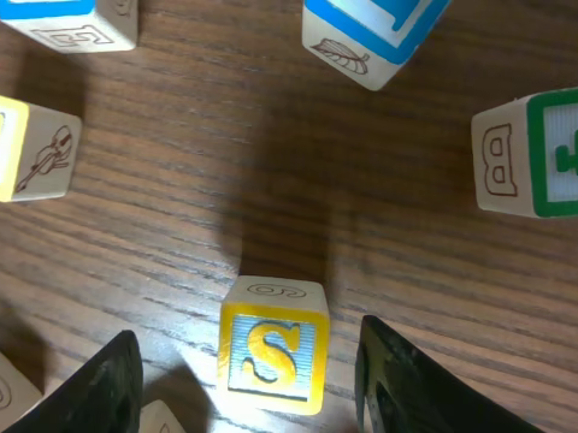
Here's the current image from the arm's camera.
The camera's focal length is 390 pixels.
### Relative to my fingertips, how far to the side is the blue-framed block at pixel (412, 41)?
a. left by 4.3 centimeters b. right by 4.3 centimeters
b

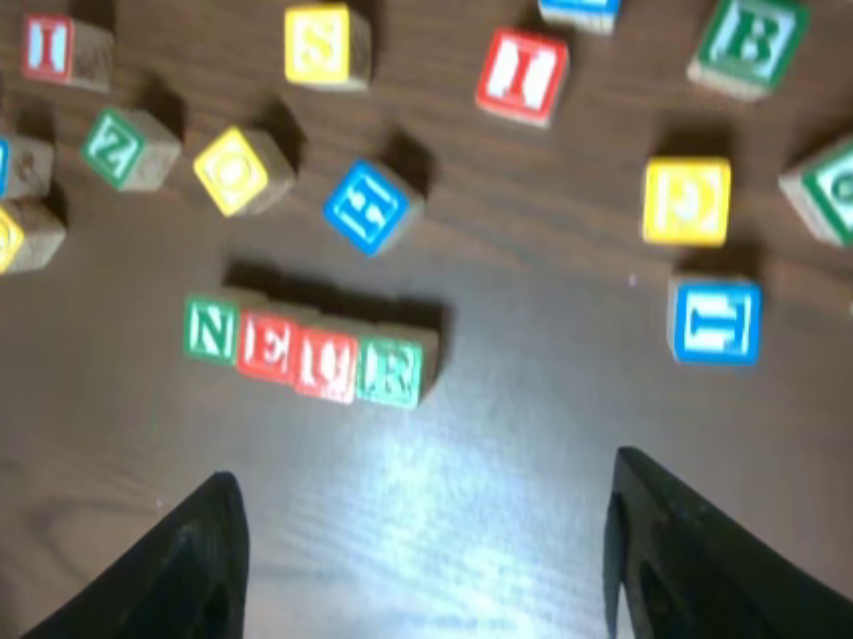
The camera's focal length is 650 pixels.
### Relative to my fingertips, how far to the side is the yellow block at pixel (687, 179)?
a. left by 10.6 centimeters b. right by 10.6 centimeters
b

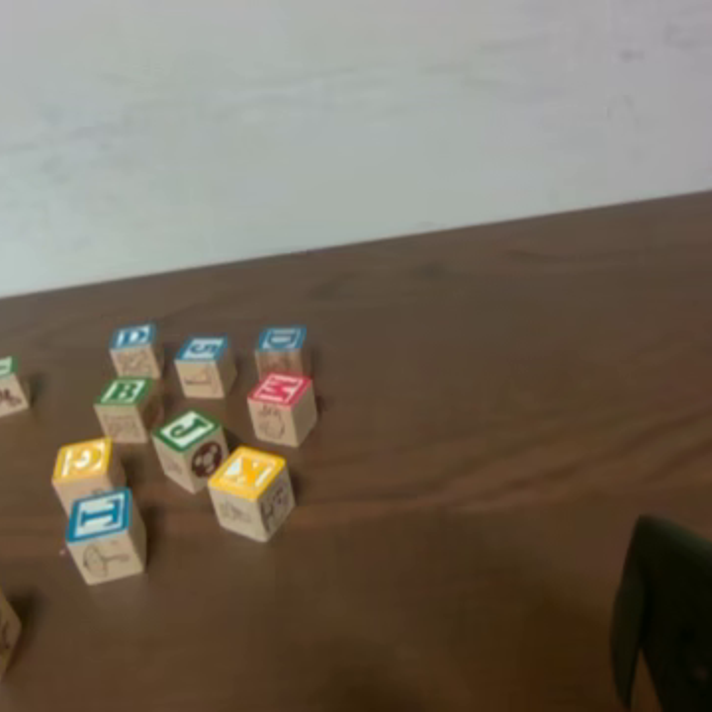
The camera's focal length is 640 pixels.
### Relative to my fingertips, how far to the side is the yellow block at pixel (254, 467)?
Left by 1.7 centimeters

